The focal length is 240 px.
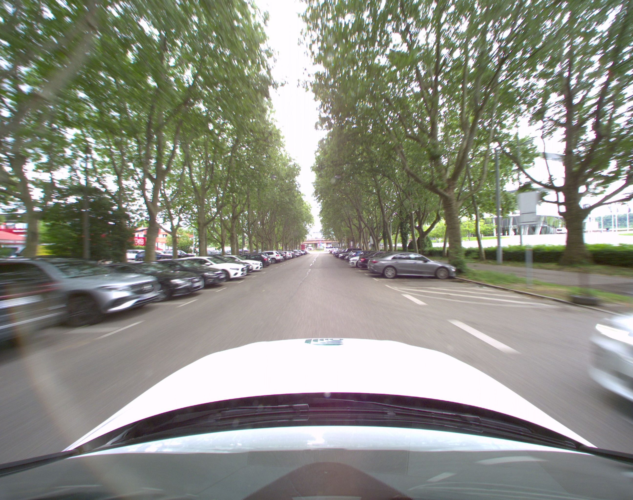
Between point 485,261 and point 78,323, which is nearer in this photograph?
point 78,323

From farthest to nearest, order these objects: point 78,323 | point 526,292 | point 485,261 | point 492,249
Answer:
point 492,249 > point 485,261 > point 526,292 > point 78,323

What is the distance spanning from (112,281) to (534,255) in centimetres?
2449

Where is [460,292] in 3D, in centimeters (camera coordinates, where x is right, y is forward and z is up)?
(491, 830, -153)

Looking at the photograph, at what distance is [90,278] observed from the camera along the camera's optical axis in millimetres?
5786

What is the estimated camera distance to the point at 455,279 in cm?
1204

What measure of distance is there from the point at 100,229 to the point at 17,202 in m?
22.9

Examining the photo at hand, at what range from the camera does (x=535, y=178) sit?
15832 mm

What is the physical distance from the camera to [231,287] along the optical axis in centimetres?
1062

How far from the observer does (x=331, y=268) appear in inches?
744

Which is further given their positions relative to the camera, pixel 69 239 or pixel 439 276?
pixel 69 239

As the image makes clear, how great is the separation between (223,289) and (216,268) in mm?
1772

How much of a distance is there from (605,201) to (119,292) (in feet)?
75.4

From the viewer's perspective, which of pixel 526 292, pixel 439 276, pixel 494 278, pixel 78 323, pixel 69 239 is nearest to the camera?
pixel 78 323

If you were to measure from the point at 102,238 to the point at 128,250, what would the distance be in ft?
8.51

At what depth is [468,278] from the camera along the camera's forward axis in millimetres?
11752

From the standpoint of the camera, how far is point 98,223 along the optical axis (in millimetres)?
19463

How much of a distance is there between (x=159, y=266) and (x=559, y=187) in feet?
73.0

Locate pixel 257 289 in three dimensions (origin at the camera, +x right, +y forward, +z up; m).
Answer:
(-2.63, 9.73, -1.65)

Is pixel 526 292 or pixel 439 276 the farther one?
pixel 439 276

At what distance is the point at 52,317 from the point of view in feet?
13.3

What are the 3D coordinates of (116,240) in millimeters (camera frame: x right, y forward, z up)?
(-16817, 19485, 653)

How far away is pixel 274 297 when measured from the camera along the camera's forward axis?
7.77 m
